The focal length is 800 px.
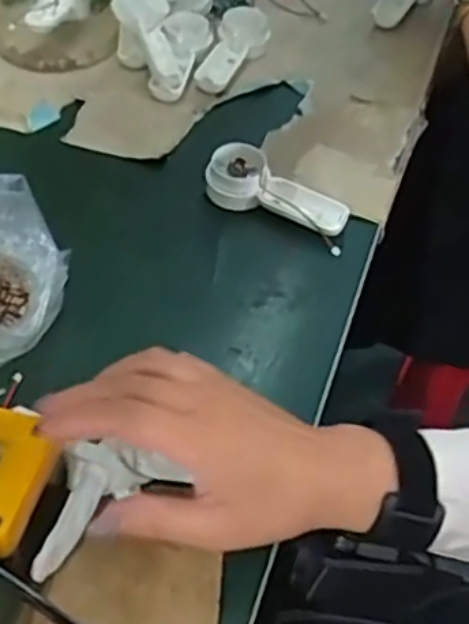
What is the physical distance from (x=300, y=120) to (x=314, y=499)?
0.375 meters

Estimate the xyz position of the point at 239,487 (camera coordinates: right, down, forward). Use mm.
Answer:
(2, 83, 389)

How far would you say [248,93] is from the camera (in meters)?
0.697

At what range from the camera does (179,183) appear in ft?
2.018

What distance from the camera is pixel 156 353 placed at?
1.365ft

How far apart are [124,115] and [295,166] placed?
0.150 meters

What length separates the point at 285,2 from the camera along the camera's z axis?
2.636 feet

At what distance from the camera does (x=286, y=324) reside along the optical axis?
0.531 m

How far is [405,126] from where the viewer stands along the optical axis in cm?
67.1

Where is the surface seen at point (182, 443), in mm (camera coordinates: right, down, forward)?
(-25, 62, 385)

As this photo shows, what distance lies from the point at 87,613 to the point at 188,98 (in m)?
0.433

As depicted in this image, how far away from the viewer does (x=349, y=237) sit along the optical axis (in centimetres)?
58.4

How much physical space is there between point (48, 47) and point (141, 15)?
89mm

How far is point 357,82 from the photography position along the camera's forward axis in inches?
28.01

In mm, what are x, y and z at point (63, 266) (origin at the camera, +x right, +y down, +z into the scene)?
(-111, -31, 517)

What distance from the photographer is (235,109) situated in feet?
2.217
